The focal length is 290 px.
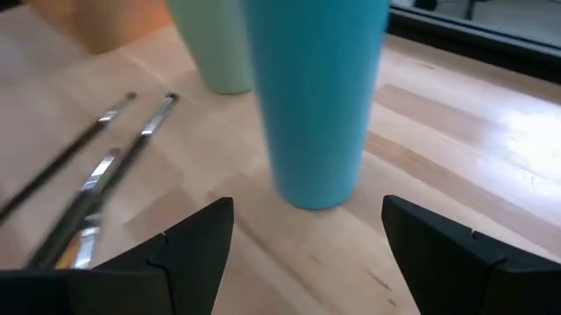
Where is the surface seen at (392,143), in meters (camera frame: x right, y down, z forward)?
(0.073, -0.010, 0.194)

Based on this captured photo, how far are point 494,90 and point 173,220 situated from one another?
0.822 ft

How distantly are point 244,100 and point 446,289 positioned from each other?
0.202 metres

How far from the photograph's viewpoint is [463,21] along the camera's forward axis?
0.802 feet

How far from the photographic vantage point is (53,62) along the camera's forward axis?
31.9cm

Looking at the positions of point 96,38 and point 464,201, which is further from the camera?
point 96,38

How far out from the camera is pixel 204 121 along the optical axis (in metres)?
0.228

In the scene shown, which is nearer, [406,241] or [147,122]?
[406,241]

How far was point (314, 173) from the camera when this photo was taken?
0.449ft

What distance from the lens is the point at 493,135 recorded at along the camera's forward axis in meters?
0.189

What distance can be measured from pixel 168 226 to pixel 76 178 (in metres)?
0.089

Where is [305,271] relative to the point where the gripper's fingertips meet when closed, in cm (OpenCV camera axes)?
(0.0, 3.9, 3.4)

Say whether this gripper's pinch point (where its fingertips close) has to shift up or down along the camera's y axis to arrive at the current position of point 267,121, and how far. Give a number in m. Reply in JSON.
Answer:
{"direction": "up", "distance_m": 0.034}

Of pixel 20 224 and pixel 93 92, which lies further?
pixel 93 92

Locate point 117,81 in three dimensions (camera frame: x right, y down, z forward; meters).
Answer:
(-0.166, -0.075, 0.279)

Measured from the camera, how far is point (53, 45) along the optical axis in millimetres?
349

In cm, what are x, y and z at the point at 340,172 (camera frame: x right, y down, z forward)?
(2.7, 0.8, 13.9)

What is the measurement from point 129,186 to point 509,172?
0.792 ft

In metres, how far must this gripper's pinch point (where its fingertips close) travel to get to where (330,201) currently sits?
0.049

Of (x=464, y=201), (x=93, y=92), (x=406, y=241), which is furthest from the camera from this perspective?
(x=93, y=92)

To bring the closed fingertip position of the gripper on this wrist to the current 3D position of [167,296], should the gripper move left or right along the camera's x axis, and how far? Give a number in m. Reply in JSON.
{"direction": "left", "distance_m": 0.035}

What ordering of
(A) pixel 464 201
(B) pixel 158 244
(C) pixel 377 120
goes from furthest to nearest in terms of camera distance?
(C) pixel 377 120 → (A) pixel 464 201 → (B) pixel 158 244

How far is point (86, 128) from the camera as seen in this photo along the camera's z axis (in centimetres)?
23.6

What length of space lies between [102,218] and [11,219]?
63 millimetres

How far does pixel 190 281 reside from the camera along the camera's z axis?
0.223ft

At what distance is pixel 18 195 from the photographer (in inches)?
7.62

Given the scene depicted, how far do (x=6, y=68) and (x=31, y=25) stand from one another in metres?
0.123
